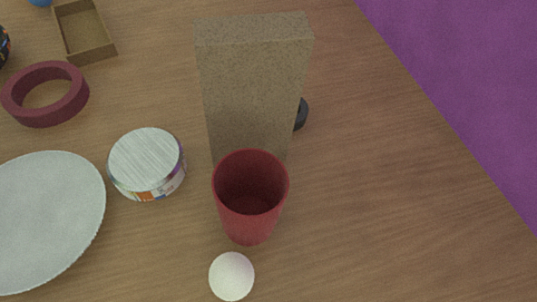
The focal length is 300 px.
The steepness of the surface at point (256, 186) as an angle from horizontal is 87 degrees.
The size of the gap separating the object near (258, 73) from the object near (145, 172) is 3.1 centimeters.
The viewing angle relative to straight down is 33 degrees.
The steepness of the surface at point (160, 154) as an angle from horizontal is 0 degrees.
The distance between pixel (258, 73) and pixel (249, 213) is 15.7 centimeters.
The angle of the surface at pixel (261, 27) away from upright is 90 degrees.
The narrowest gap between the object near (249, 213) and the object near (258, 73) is 3.8 centimeters.
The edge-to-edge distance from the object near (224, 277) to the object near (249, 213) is 1.2 centimeters.
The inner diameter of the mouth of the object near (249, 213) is 6.1 centimeters.
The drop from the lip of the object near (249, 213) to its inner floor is 9.2 centimeters.
